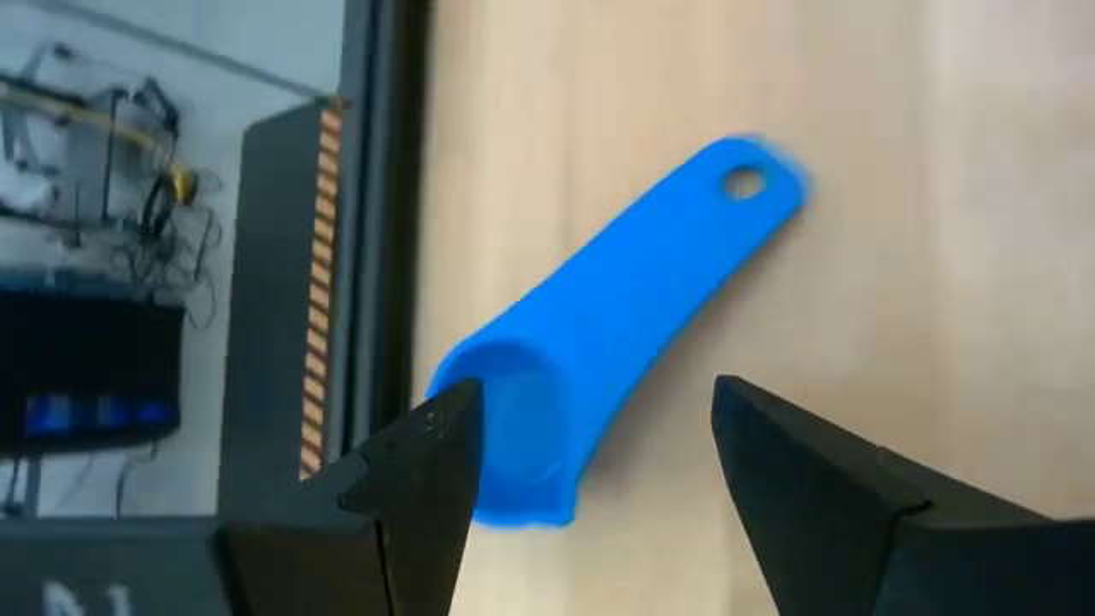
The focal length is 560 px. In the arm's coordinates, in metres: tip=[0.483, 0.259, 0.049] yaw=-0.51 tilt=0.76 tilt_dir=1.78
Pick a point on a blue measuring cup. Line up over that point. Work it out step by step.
Blue measuring cup: pixel (633, 293)
Going straight down, the gripper lands at: (682, 412)
Offset right in the picture ≈ -0.002 m
Offset up in the picture ≈ 0.028 m
Picture right, in the arm's axes = (cos(yaw), sin(yaw)) = (cos(-0.51), sin(-0.51)) = (0.873, -0.488)
Picture up, in the arm's axes = (-sin(yaw), cos(yaw)) = (0.488, 0.873)
Move = offset right × picture right + offset up × picture up = -0.002 × (0.873, -0.488) + 0.028 × (0.488, 0.873) = (0.012, 0.025) m
Target = tip + move = (0.483, 0.259) + (0.012, 0.025) = (0.495, 0.284) m
Length of the move = √(0.012² + 0.025²) = 0.028 m
Lined up already (within 0.02 m)? 0.028 ≥ 0.02, so no
